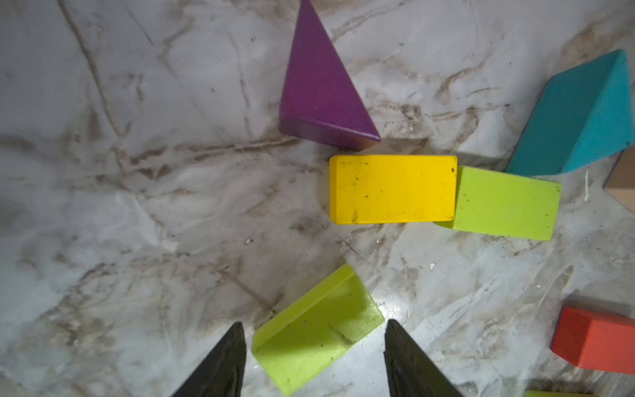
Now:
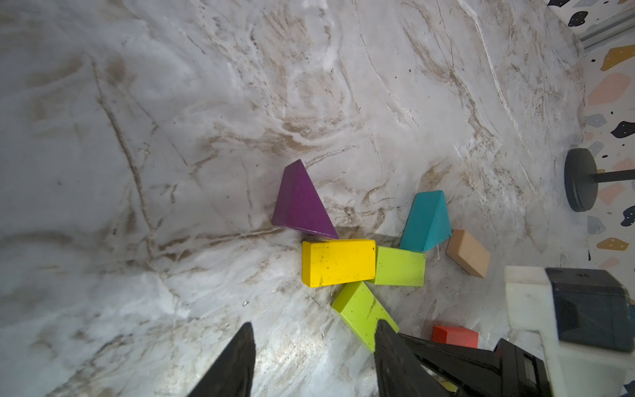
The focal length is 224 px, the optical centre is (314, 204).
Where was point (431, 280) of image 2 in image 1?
[566, 235]
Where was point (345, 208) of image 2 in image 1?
[404, 108]
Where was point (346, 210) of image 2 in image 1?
[405, 110]
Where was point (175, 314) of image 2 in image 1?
[160, 245]
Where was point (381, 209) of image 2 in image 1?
[472, 109]
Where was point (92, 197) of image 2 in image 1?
[44, 93]
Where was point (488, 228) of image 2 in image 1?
out of view
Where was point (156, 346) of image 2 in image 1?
[144, 281]
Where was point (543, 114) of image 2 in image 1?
out of view
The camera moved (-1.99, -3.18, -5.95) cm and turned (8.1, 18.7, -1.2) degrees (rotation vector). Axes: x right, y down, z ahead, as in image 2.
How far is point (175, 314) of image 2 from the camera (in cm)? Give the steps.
Same point in image 1: (160, 245)
Lens distortion: small, but non-square pixels can throw off triangulation
Estimated depth ~ 13.3 cm
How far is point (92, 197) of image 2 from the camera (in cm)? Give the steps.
Same point in image 1: (44, 93)
Lens distortion: small
Corrected for the turn = (44, 93) rotated by (-8.1, -18.7, 1.2) degrees = (-211, 58)
Parallax in x = -211 - 92 = -303 px
Pixels from centre = -211 - 314 = -525 px
Depth = (focal length * move right - pixels from centre * move ahead) / parallax = (224 * (-1.99) - (-525) * (-5.95)) / (-303) = (-445.76 - 3123.75) / (-303) = -3569.51 / (-303) = 11.8 cm
